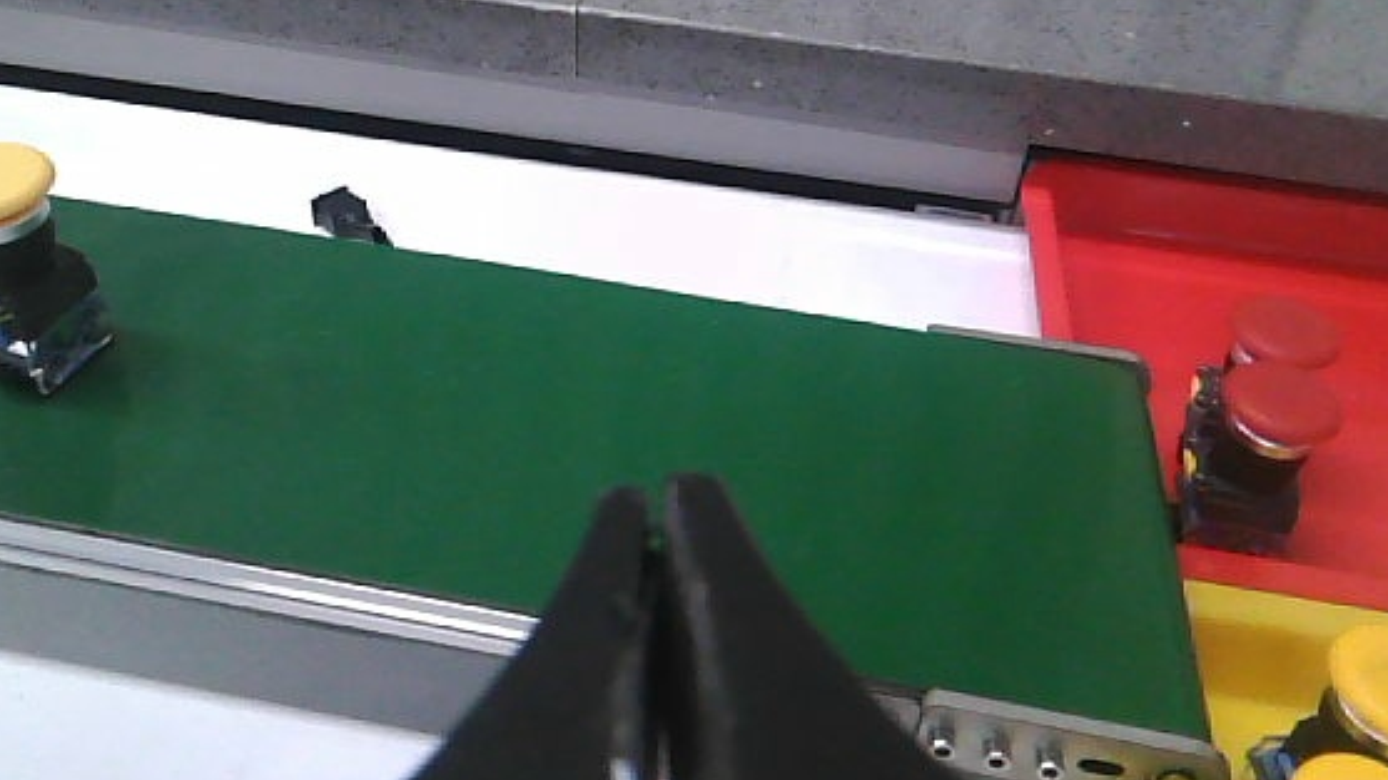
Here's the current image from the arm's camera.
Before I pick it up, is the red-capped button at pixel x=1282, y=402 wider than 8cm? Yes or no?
No.
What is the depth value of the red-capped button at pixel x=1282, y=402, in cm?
42.0
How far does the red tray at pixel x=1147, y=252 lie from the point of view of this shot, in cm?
60.4
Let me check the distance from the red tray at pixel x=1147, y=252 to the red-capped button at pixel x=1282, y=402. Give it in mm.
193
